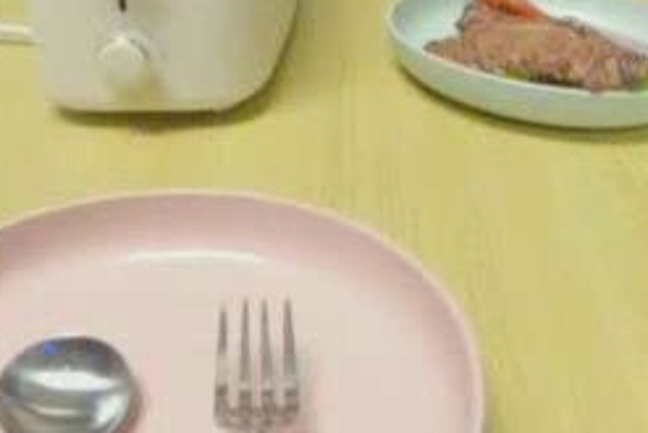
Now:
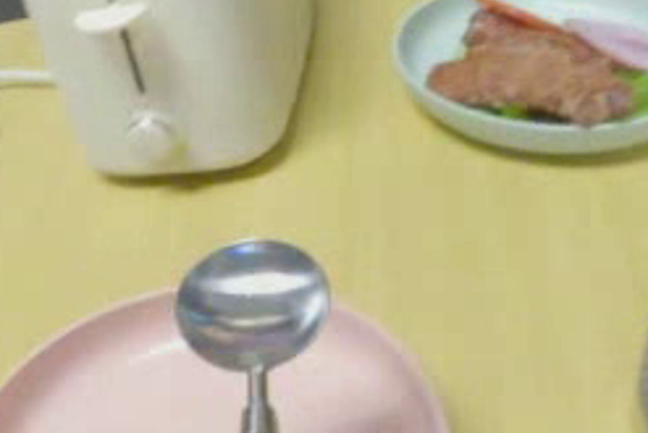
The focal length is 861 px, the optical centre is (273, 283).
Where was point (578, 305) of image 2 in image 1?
[591, 261]
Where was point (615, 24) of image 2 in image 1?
[611, 28]
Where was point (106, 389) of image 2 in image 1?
[38, 298]
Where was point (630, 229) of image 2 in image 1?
[644, 199]
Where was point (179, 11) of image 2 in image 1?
out of view
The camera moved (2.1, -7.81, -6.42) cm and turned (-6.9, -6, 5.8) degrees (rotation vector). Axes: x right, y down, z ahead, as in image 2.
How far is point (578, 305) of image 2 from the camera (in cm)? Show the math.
Match in image 1: (591, 261)
Lens distortion: too large to triangulate
Estimated depth: about 38.7 cm
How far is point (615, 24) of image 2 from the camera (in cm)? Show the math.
Match in image 1: (611, 28)
Lens distortion: too large to triangulate
Estimated depth: about 54.3 cm
